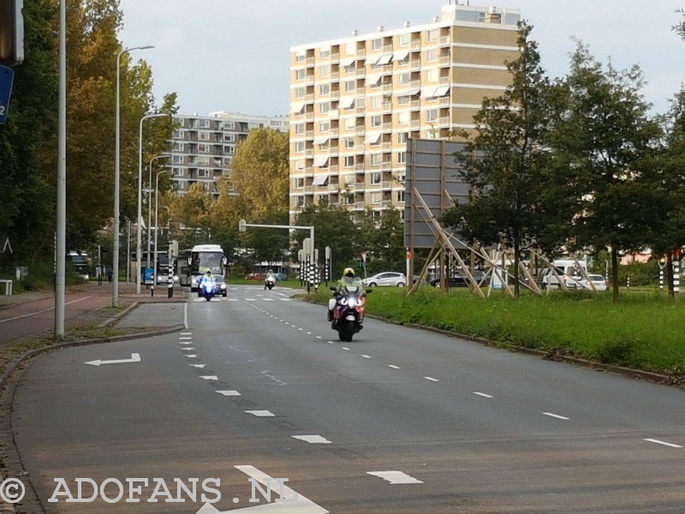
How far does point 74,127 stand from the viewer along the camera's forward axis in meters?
58.0

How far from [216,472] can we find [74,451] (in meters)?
1.92

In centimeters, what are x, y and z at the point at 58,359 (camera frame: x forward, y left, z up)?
(2238, 542, -195)

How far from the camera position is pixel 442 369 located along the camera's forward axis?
2036 centimetres

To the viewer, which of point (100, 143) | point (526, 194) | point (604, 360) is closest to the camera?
point (604, 360)

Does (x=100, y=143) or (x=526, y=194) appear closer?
(x=526, y=194)

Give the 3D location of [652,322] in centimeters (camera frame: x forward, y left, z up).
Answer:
(2667, -704, -149)

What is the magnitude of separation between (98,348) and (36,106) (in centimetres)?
1822

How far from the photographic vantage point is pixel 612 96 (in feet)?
141

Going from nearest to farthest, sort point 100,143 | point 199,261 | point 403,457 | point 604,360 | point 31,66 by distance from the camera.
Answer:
point 403,457, point 604,360, point 31,66, point 100,143, point 199,261

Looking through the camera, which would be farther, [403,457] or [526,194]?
[526,194]

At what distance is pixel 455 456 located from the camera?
10.5 meters

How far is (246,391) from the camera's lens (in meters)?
16.2

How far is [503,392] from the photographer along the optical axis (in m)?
16.5

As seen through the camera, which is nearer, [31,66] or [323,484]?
[323,484]

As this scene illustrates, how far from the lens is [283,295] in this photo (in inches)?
2867

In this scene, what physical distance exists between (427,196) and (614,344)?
94.7ft

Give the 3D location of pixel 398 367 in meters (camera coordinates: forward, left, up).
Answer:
(20.80, -1.00, -1.95)

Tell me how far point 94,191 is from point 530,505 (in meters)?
55.1

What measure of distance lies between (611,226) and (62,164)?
73.1 feet

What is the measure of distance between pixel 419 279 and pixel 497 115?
25.9 ft

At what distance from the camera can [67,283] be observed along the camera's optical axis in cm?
7675

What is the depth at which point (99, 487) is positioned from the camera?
8875mm
